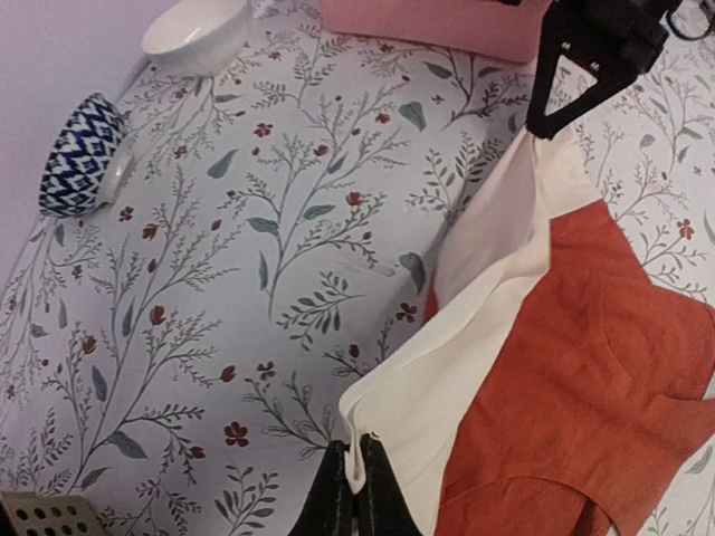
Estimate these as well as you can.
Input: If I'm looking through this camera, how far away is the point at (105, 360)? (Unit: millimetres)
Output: 242 millimetres
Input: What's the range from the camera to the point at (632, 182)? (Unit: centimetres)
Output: 23.3 centimetres
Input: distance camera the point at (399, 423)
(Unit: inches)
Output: 4.5 inches
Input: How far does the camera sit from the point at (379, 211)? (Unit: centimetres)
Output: 25.4 centimetres
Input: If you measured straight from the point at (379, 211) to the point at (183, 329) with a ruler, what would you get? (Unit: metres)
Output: 0.157 metres
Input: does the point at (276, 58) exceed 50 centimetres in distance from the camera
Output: no
